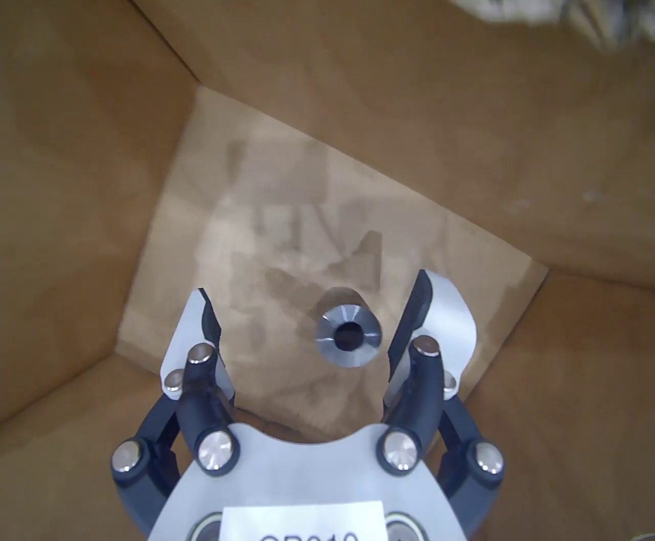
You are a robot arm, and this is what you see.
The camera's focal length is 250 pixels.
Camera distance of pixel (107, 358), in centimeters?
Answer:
Estimated at 19.4 cm.
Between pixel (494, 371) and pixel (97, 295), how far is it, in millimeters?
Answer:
304 mm or so.
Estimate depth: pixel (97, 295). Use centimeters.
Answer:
It's roughly 16.3 cm from the lens.
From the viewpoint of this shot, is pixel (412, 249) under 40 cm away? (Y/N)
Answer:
Y.
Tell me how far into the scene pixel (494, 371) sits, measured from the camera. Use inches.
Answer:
It's about 7.7 in away.
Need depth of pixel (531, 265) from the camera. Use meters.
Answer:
I'd estimate 0.187 m.
